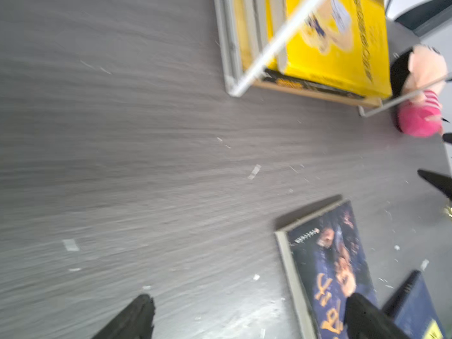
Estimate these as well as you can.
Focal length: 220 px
Which side of the photo, bottom or top, should a crop start from so that the yellow book at (335,54) disappears before the dark book at (324,261)?
Answer:
Top
With y measured upward from the image's bottom edge, which of the yellow book at (335,54) or the dark book at (324,261) comes first when sorting by y descending?
Answer:
The yellow book
